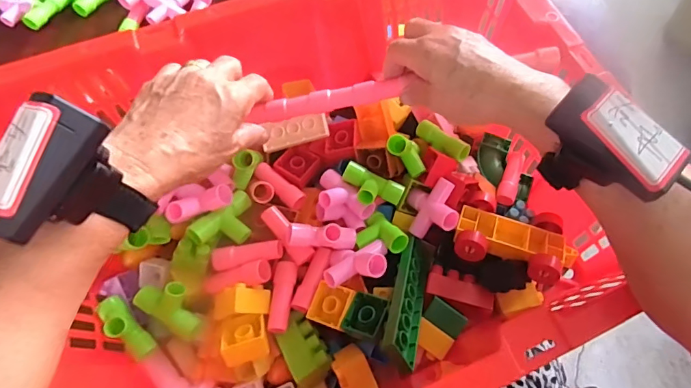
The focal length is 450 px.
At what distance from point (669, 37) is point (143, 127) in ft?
4.41

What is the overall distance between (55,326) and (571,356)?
89.1cm

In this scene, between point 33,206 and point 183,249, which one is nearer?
point 33,206

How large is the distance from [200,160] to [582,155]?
24.0 cm

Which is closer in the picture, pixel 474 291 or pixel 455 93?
pixel 455 93

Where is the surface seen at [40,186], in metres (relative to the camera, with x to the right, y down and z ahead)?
(-0.144, -0.004, 0.237)

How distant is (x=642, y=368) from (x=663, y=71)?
2.317 ft

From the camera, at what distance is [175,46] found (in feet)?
1.25

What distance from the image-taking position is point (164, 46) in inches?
14.94

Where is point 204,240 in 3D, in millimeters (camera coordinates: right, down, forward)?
(-114, 37, 394)

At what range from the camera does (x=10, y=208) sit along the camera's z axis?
0.23m

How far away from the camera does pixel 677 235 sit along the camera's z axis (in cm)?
21.8

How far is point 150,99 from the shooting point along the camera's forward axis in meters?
0.32

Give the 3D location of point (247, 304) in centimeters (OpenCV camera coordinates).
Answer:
(-7.5, 8.7, 37.3)

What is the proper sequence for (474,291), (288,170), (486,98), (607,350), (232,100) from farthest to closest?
1. (607,350)
2. (288,170)
3. (474,291)
4. (232,100)
5. (486,98)

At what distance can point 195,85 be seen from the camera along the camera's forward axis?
321 mm

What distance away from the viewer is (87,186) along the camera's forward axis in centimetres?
25.1

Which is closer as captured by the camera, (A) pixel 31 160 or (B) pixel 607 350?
(A) pixel 31 160

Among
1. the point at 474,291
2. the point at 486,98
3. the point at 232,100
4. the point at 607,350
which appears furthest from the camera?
the point at 607,350

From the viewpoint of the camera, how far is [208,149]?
31.5 cm

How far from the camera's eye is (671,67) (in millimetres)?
1013

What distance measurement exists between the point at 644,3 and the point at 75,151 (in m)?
1.50

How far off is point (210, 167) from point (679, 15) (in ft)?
4.37
